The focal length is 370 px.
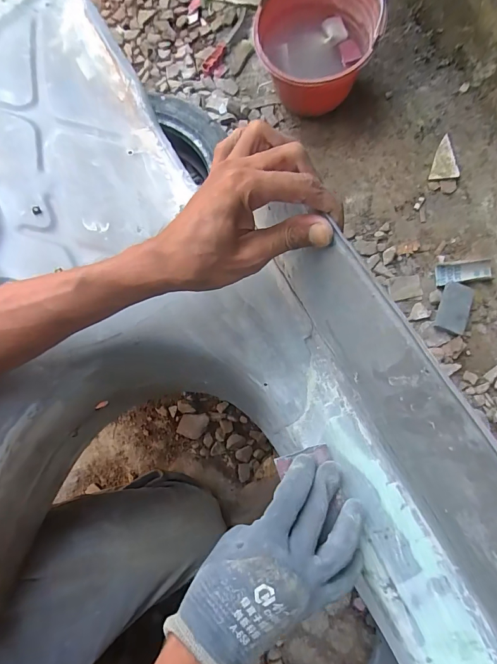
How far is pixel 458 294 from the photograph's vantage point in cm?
76.3

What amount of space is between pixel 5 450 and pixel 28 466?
50 millimetres

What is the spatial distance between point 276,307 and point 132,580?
0.387 metres

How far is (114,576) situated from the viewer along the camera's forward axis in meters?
0.440

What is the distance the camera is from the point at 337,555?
0.290m

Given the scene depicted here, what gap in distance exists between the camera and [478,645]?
320 millimetres

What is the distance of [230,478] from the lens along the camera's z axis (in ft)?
2.225

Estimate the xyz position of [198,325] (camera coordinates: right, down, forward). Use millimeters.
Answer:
(-51, -6, 379)

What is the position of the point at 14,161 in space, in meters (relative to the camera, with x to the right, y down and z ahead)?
(-0.268, -0.193, 0.426)

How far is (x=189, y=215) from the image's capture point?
0.275 metres

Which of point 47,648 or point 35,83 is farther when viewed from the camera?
point 35,83

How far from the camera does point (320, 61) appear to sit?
0.828m

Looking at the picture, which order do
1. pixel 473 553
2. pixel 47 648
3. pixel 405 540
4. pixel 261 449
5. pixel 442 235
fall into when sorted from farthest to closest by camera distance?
pixel 442 235, pixel 261 449, pixel 47 648, pixel 405 540, pixel 473 553

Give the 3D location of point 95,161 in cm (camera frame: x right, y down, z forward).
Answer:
(-18.1, -19.8, 44.1)

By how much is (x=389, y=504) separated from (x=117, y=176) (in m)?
0.451

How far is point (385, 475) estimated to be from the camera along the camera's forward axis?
355 millimetres

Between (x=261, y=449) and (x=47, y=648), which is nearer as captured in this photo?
(x=47, y=648)

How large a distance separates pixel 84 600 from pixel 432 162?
0.993m

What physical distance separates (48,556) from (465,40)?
115.5 centimetres

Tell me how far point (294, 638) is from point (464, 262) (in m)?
0.760

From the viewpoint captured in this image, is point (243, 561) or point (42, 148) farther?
point (42, 148)

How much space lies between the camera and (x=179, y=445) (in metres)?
0.697

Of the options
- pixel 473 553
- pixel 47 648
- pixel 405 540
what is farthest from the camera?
pixel 47 648
